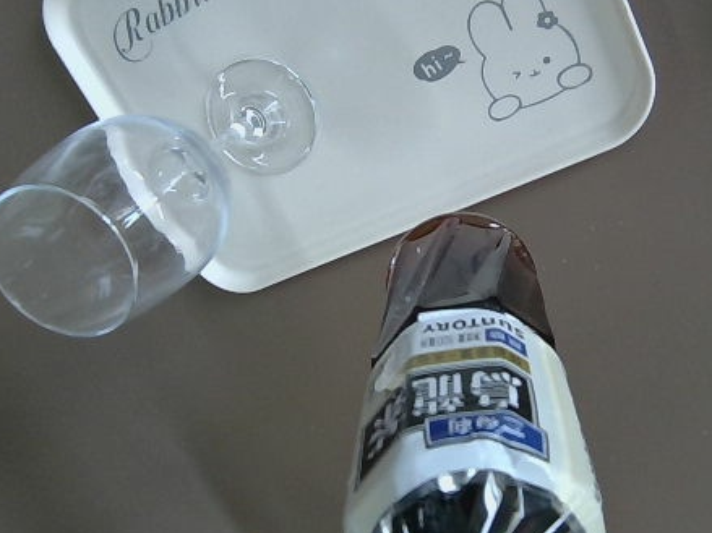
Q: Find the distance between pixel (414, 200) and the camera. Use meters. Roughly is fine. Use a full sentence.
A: The range from the camera to pixel (414, 200) is 0.45 metres.
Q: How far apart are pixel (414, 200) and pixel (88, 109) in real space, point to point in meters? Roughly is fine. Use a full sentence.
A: The estimated distance from pixel (88, 109) to pixel (414, 200) is 0.21 metres.
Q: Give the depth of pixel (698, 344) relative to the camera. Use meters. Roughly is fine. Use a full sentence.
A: The z-distance from the camera to pixel (698, 344) is 0.44 metres.
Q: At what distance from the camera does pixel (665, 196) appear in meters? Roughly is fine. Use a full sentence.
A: The estimated depth of pixel (665, 196) from the camera is 0.41 metres.
